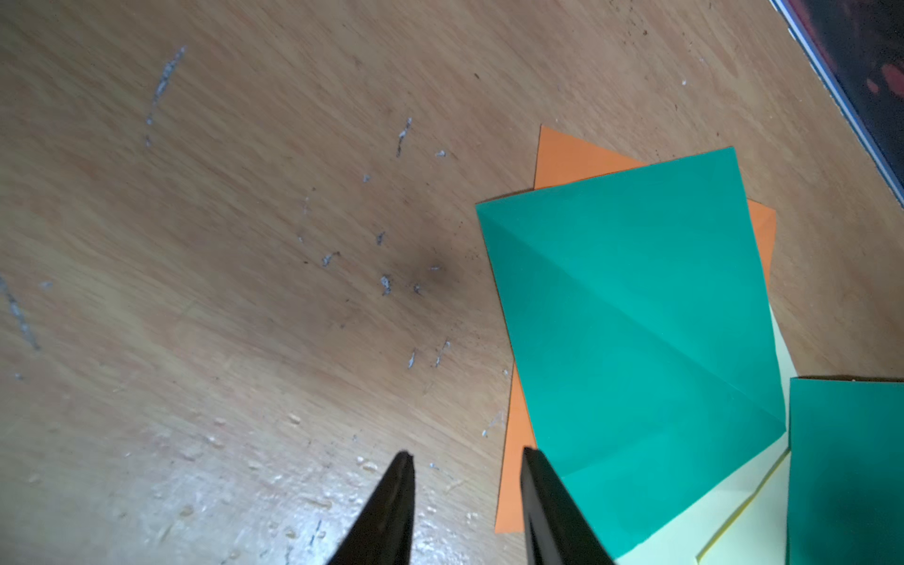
1. Fingertips to the orange paper at (572, 159): how far? Answer in centimeters.
Close to 14.9 cm.
2. To get my fingers lined up with the green paper at (626, 257), which way and how far do I move sideways? Answer in centimeters.
Just about 9.3 cm right.
3. Tell me the up/down offset of the green paper at (626, 257) relative to the end effector's line of sight in the wrist image. Answer in centimeters.
Shift 2.0 cm up to line up.
4. How far does the TCP still need to travel forward to reach the level of the green paper at (626, 257)? Answer in centimeters.
10.6 cm ahead.
